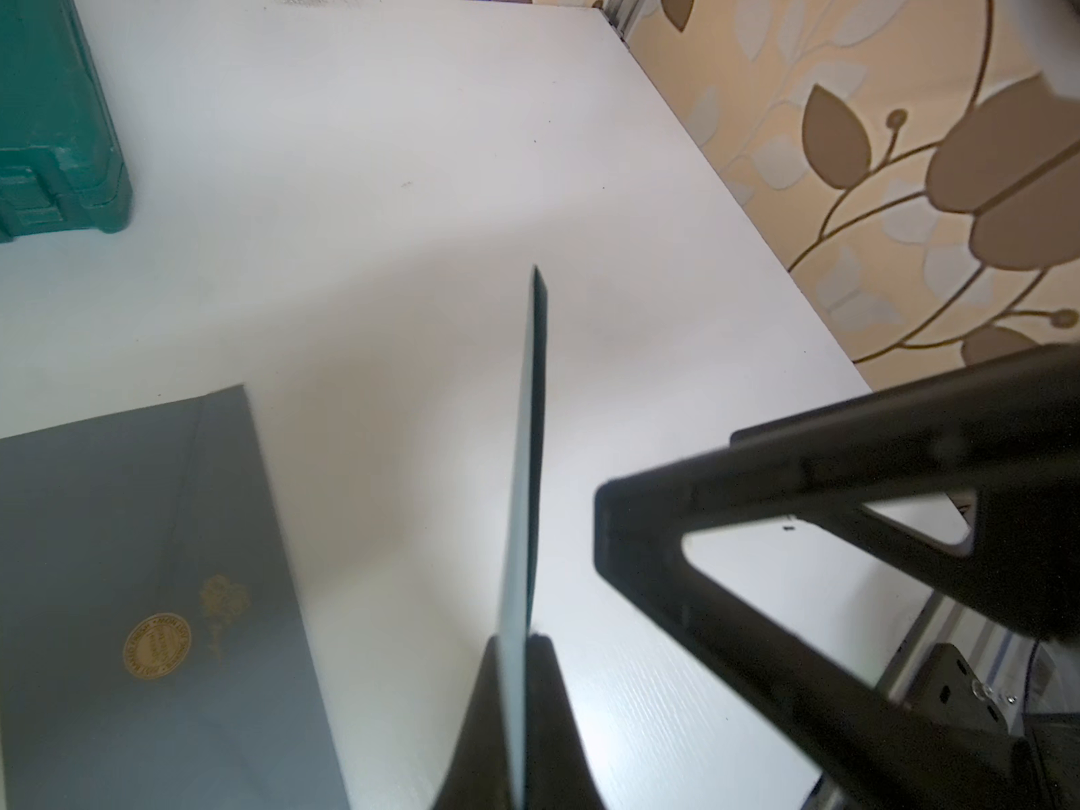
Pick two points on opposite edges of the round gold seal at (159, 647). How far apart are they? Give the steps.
Physical size ≈ 2.6 cm
Edge pixels: (137, 625), (178, 666)
Apparent size = √((178 - 137)² + (666 - 625)²) = 58 px
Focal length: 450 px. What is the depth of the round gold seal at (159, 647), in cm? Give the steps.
Depth = focal length × physical size / apparent size = 450 × 2.6 / 58 = 20.2 cm
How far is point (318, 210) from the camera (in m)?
0.32
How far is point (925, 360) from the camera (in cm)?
48.7
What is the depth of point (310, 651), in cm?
22.2
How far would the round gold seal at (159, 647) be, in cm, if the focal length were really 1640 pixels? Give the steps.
Depth = focal length × physical size / apparent size = 1640 × 2.6 / 58 = 73.5 cm
